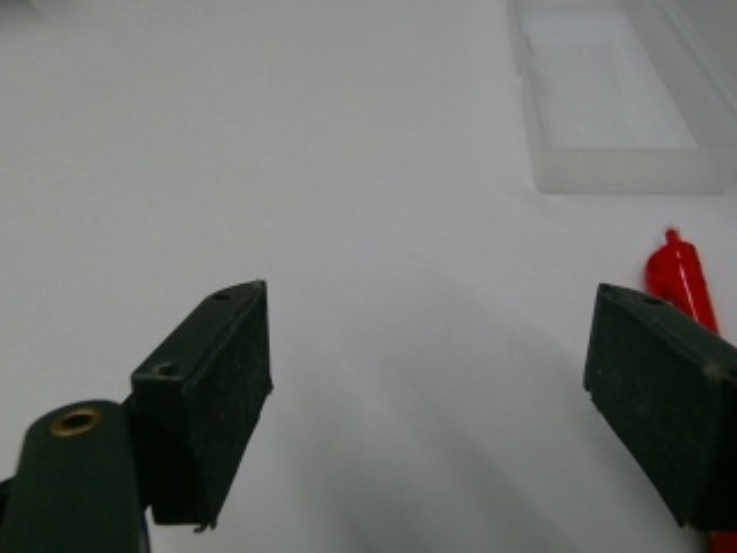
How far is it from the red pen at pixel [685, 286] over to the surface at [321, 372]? 11.0 cm
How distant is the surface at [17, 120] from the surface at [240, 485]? 24.6 cm
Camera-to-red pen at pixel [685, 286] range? 14.4 cm
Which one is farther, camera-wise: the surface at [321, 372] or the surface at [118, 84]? the surface at [118, 84]
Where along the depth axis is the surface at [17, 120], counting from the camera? 26.5 cm
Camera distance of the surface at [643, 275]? 16.0 cm
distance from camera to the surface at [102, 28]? 34.2 cm
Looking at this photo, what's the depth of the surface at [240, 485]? 12.7 cm
